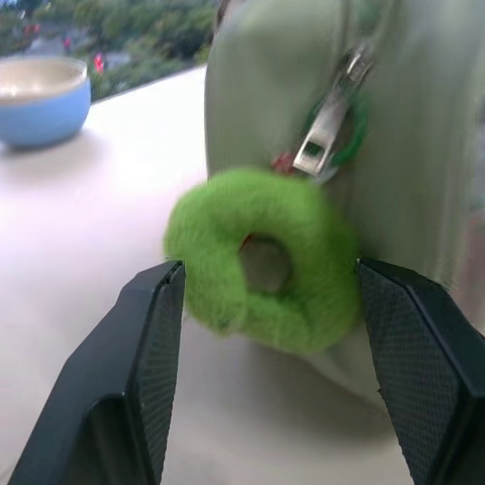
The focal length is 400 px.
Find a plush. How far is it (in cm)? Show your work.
Position in the image: (243, 202)
Edge pixels: (246, 335), (286, 177)
Span in pixels = √((286 - 246)² + (335 - 177)²) = 163 px
True span ≈ 4.6 cm
Distance from the camera = focal length × true span / span in pixels = 400 × 4.6 / 163 = 11.3 cm
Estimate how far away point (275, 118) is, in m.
0.120
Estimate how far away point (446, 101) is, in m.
0.087
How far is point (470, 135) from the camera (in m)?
0.089
